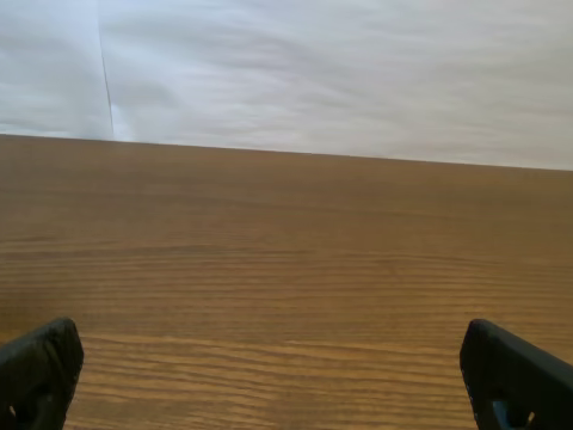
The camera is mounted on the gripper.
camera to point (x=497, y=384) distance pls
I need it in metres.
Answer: Somewhere near 0.084 metres.
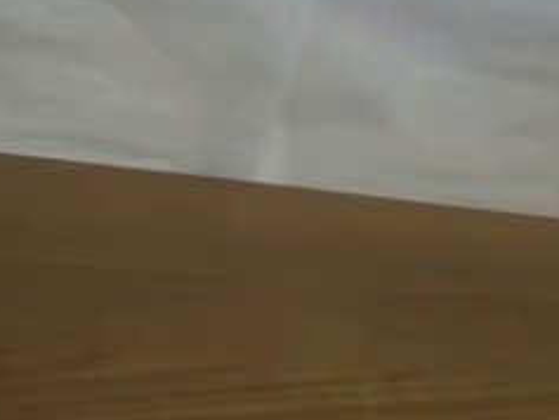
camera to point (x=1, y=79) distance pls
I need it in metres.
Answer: Somewhere near 0.579 metres.
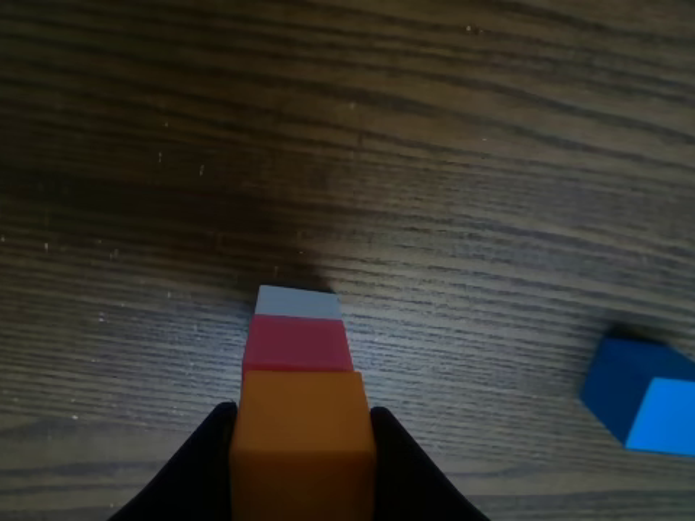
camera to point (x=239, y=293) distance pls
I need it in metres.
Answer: Somewhere near 0.154 metres.
